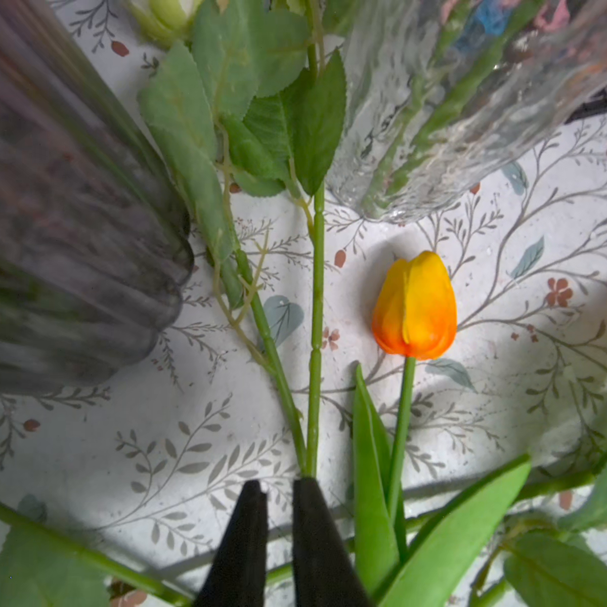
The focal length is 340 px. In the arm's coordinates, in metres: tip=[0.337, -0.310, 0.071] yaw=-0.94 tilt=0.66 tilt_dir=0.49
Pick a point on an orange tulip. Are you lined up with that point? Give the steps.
Orange tulip: pixel (415, 312)
Going straight down, the gripper lands at: (261, 449)
Error right in the picture ≈ 0.060 m
Error up in the picture ≈ 0.054 m
Picture right, in the arm's axes = (cos(yaw), sin(yaw)) = (cos(-0.94), sin(-0.94)) = (0.590, -0.808)
Picture up, in the arm's axes = (-sin(yaw), cos(yaw)) = (0.808, 0.590)
Move = error right × picture right + error up × picture up = 0.060 × (0.590, -0.808) + 0.054 × (0.808, 0.590) = (0.079, -0.017) m
Target = tip + move = (0.337, -0.310) + (0.079, -0.017) = (0.416, -0.327) m
Distance to move = √(0.079² + (-0.017)²) = 0.081 m
Lined up (within 0.02 m)? 0.081 ≥ 0.02, so no
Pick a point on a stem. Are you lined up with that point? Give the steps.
Stem: pixel (408, 361)
Going straight down, the gripper lands at: (261, 449)
Error right in the picture ≈ 0.062 m
Error up in the picture ≈ 0.036 m
Picture right, in the arm's axes = (cos(yaw), sin(yaw)) = (cos(-0.94), sin(-0.94)) = (0.590, -0.808)
Picture up, in the arm's axes = (-sin(yaw), cos(yaw)) = (0.808, 0.590)
Move = error right × picture right + error up × picture up = 0.062 × (0.590, -0.808) + 0.036 × (0.808, 0.590) = (0.066, -0.029) m
Target = tip + move = (0.337, -0.310) + (0.066, -0.029) = (0.403, -0.339) m
Distance to move = √(0.066² + (-0.029)²) = 0.072 m
Lined up (within 0.02 m)? 0.072 ≥ 0.02, so no
